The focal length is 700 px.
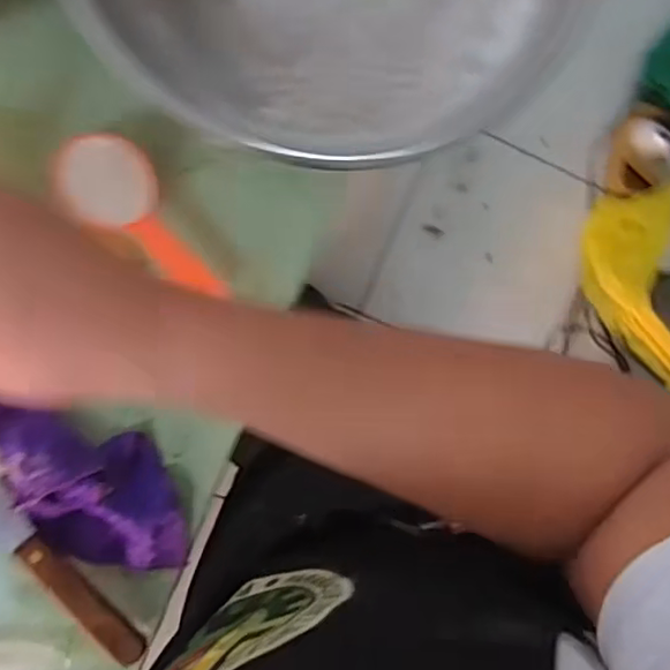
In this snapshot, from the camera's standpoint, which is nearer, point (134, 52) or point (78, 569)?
point (134, 52)

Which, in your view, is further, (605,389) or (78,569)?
(78,569)

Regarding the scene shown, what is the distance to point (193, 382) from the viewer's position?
0.252 m

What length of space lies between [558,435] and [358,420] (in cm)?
7.6

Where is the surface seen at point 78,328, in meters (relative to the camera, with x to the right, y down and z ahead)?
(-0.087, -0.003, 0.240)

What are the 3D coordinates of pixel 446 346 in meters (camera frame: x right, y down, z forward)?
(0.044, 0.004, 0.276)

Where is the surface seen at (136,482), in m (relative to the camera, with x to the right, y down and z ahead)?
(-0.132, 0.096, 0.477)

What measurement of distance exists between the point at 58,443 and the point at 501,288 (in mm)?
975

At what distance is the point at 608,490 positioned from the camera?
0.263 m

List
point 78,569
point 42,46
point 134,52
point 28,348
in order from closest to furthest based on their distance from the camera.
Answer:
point 28,348 < point 134,52 < point 42,46 < point 78,569

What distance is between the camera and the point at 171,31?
0.407 metres

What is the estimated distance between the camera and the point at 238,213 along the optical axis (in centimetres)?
51.8

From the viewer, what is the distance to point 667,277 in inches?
42.69

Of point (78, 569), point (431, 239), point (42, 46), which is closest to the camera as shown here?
point (42, 46)

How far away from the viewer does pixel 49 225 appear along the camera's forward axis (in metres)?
0.246

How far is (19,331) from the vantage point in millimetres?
236

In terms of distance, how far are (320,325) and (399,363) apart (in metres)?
0.035

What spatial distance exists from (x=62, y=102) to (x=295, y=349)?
287 mm

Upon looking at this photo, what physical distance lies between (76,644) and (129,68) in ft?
1.288

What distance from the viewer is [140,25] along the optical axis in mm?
393

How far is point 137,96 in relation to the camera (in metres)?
0.400

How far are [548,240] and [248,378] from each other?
114.0cm
